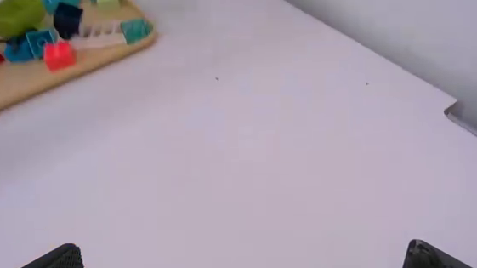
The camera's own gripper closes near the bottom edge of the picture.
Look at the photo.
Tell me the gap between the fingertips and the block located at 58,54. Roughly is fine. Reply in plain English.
The block located at 58,54 sits 44 cm from the gripper's fingertips.
